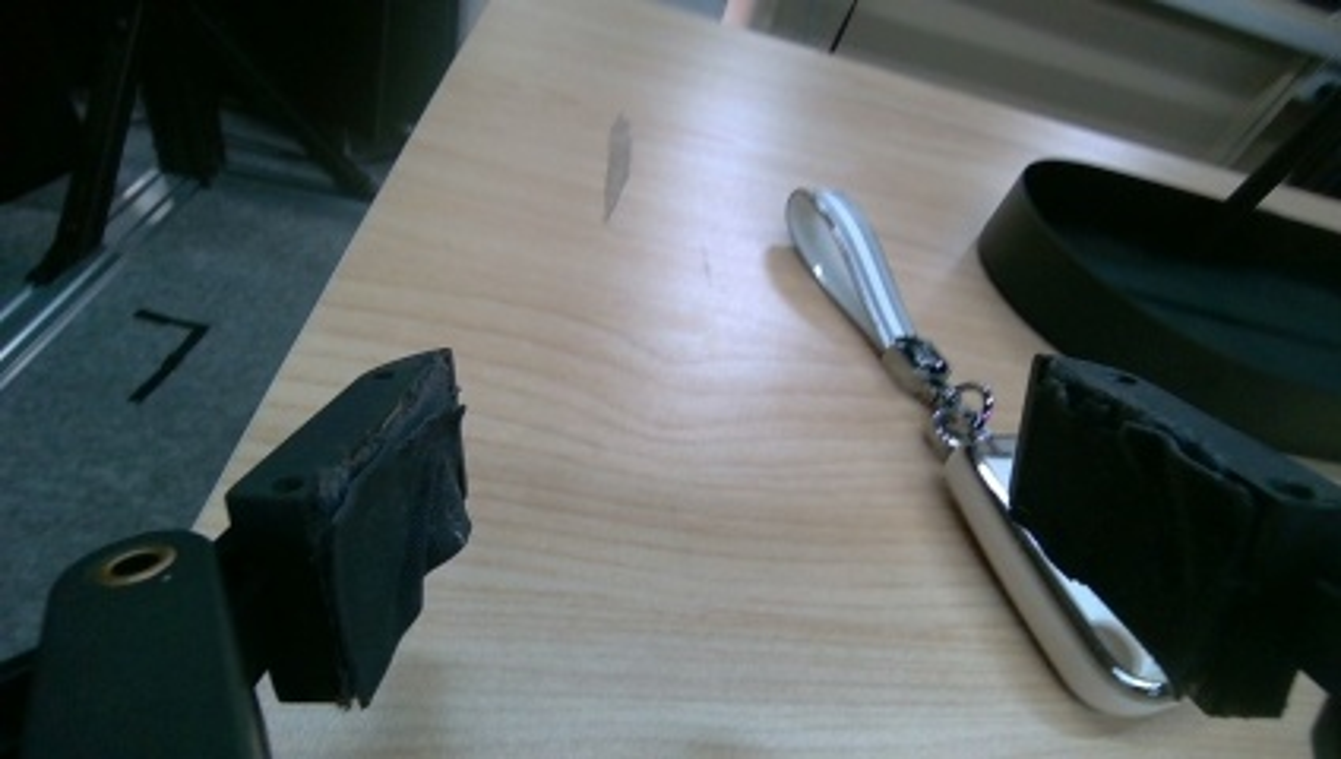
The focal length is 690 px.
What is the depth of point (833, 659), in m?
0.137
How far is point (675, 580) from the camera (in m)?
0.140
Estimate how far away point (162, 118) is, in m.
1.122
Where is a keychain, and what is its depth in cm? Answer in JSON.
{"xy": [1111, 672], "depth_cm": 13.9}
